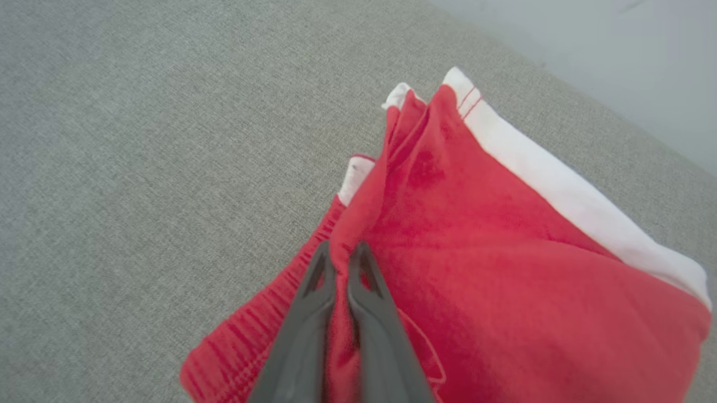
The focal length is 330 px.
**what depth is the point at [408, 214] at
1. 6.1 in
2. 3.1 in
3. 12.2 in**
1. 6.1 in

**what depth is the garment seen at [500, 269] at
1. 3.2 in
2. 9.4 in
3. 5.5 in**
3. 5.5 in

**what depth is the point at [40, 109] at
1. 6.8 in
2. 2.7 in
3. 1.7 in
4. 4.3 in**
1. 6.8 in

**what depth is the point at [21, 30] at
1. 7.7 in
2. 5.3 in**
1. 7.7 in

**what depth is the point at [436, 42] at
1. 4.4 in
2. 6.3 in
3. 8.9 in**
3. 8.9 in

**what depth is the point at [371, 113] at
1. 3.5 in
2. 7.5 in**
2. 7.5 in

